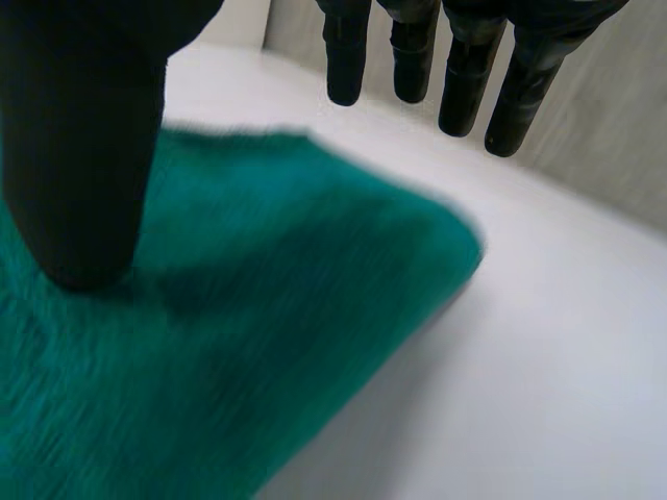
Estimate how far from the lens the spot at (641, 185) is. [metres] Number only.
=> 0.498
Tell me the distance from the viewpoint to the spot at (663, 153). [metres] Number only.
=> 0.479
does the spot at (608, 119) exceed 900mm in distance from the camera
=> No
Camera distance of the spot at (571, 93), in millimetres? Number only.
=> 523
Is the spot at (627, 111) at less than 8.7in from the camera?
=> No
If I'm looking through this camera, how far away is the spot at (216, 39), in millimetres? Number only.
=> 739
